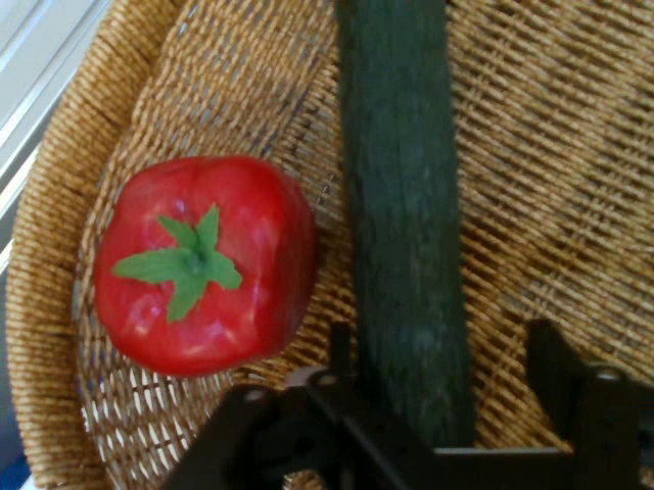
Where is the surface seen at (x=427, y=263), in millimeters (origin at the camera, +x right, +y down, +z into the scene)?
(29, 6, 180)

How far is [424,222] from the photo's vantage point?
0.182 meters

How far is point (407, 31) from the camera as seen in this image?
190 millimetres

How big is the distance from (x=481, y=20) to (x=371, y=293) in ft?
0.403

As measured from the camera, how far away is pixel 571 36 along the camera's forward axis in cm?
22.9

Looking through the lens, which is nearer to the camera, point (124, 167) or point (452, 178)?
point (452, 178)

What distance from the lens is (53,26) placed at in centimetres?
33.0

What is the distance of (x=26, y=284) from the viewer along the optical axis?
20.3cm

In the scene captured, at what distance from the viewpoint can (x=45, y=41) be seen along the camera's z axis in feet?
1.084

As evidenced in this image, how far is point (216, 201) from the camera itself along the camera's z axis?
7.49 inches

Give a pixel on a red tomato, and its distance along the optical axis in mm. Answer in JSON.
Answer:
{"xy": [200, 264], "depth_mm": 189}

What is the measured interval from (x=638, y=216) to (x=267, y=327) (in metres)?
0.133

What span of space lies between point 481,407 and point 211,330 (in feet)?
0.334

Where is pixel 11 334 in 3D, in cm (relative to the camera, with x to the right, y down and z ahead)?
(-10.1, 2.9, 20.0)

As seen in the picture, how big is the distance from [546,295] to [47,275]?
0.171 metres

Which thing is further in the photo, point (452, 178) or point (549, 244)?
point (549, 244)

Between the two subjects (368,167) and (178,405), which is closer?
(368,167)

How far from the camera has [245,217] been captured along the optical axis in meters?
0.190
